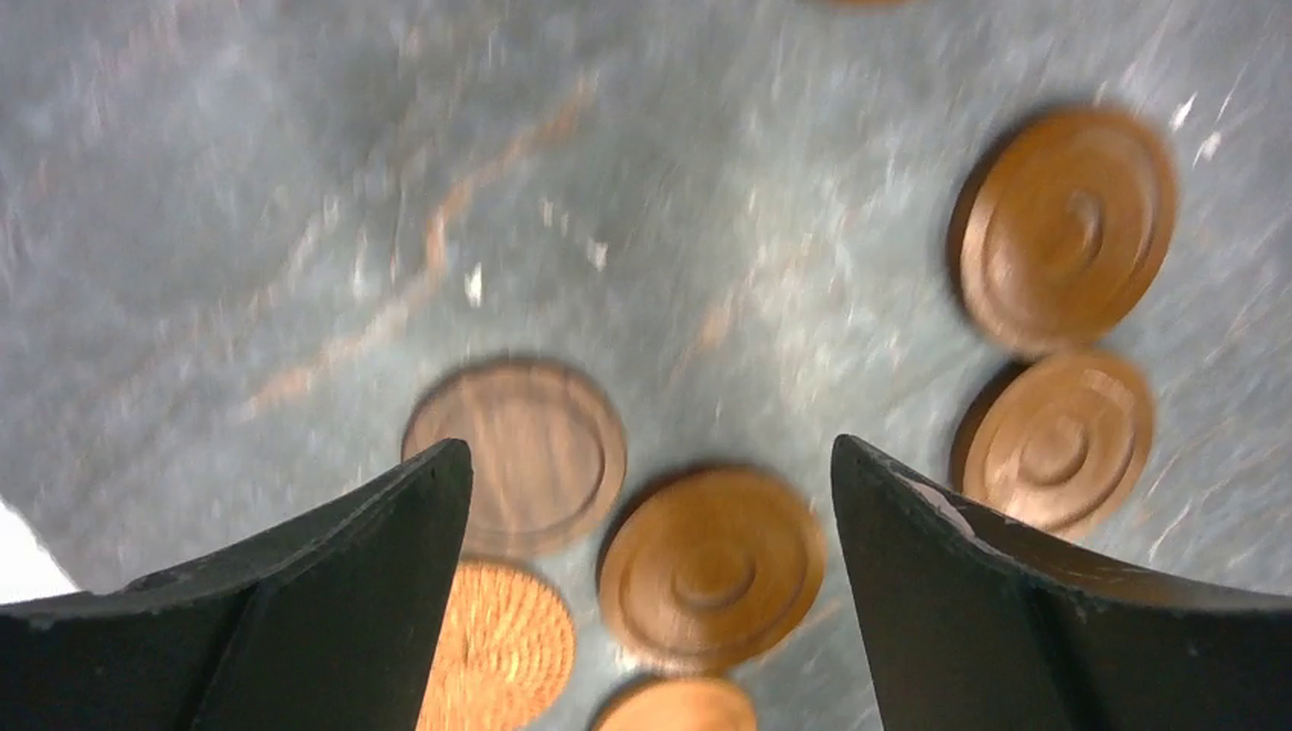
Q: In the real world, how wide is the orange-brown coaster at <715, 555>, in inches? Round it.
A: Maybe 4 inches.
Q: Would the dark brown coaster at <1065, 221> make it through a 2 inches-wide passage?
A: no
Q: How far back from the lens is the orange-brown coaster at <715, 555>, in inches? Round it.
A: 12 inches or so.
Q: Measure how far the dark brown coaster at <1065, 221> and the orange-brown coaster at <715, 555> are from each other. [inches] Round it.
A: Just about 8 inches.
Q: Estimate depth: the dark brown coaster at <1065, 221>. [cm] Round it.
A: It's 28 centimeters away.
